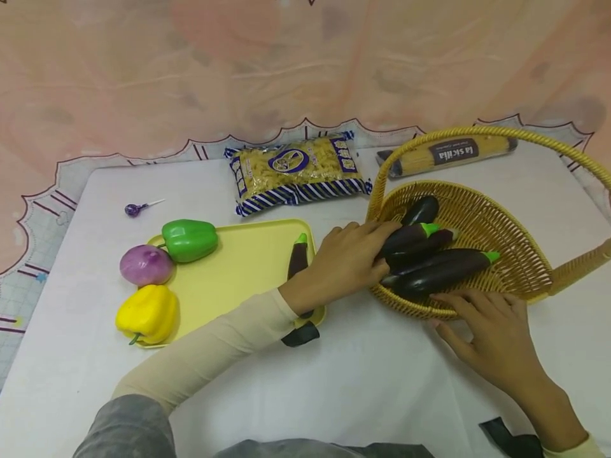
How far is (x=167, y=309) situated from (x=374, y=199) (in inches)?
13.74

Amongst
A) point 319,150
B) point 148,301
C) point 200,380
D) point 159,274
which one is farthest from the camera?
point 319,150

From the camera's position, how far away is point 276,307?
12.97 inches

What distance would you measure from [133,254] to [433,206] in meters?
0.496

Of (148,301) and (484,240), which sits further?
(484,240)

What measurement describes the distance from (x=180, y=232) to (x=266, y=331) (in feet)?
0.865

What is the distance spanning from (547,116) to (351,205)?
1.422 feet

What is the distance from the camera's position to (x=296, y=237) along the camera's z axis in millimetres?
543

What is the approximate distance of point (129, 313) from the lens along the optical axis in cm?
40.8

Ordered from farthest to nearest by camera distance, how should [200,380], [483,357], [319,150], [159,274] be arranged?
[319,150] → [159,274] → [483,357] → [200,380]

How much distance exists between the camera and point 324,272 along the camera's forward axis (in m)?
0.345

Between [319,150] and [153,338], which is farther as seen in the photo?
[319,150]

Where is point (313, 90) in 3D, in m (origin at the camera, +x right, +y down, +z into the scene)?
(0.015, -0.275, 0.549)

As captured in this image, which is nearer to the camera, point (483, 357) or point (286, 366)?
point (483, 357)

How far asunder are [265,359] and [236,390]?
61 mm

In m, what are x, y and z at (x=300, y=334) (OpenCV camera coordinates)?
(-0.006, 0.145, 0.378)

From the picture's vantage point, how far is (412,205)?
22.15 inches

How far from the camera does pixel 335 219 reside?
1.976 ft

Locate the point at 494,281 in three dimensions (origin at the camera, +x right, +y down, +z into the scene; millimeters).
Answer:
(298, 92, 498)

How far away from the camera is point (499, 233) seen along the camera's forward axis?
1.665 ft

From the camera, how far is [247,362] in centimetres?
44.4

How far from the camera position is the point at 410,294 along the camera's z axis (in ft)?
1.551

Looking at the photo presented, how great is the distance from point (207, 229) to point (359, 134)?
0.388 metres
